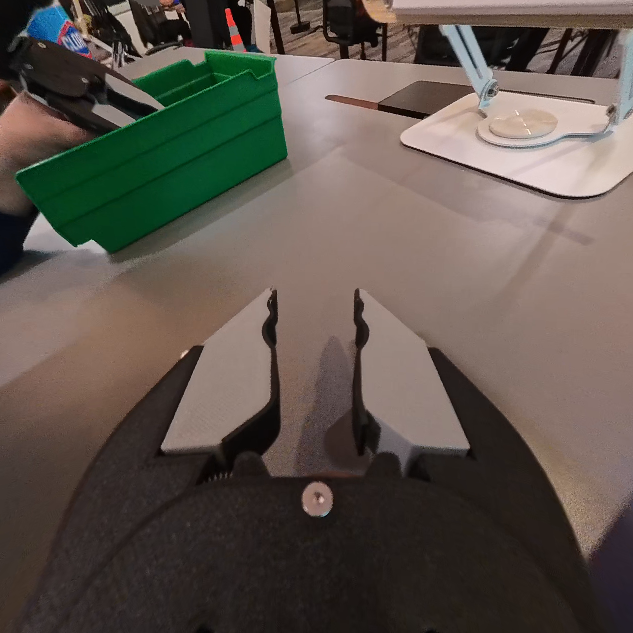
Operator: which one closer to camera, the spot at [205, 17] or the spot at [354, 72]?
Robot: The spot at [354, 72]
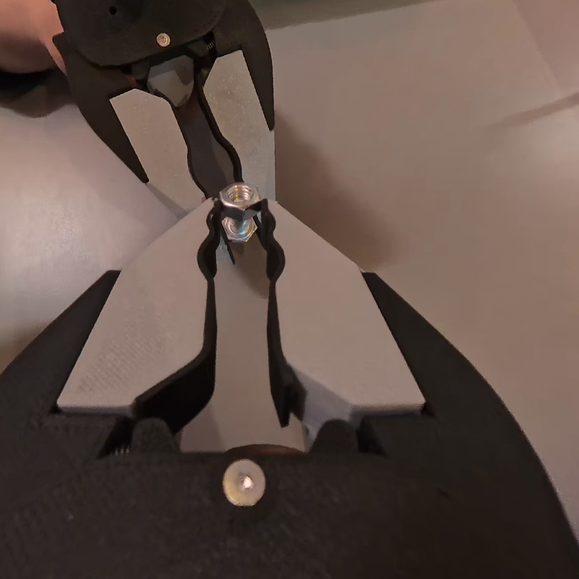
Operator: which one closer to camera, the spot at [122, 158] or the spot at [167, 434]?
Robot: The spot at [167, 434]
